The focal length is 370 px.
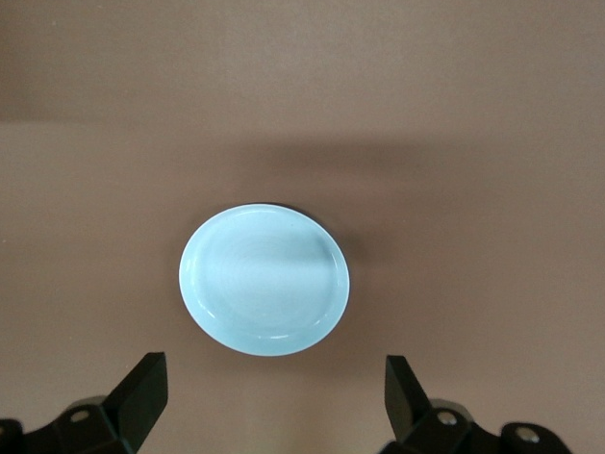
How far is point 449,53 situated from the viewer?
1.094 feet

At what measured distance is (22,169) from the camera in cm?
39.2

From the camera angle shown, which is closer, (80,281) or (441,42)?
(441,42)

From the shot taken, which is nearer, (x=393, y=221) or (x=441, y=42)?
(x=441, y=42)

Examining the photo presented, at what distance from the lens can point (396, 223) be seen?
1.278ft

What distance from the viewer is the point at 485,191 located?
14.70 inches

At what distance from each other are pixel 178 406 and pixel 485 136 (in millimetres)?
490

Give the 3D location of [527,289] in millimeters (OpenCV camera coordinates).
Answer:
(249, 69, 406)

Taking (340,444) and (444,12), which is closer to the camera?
(444,12)

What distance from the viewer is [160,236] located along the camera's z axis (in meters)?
0.409

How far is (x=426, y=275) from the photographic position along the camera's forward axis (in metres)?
0.408

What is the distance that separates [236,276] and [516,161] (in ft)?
1.027

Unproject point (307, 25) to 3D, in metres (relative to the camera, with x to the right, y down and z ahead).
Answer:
(0.004, -0.180, 0.332)

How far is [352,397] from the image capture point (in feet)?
1.542

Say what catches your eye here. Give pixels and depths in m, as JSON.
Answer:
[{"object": "plate", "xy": [264, 283], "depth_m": 0.419}]

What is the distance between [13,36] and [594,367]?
714 mm

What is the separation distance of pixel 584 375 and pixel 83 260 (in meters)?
0.607

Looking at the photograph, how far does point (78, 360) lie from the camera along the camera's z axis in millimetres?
472
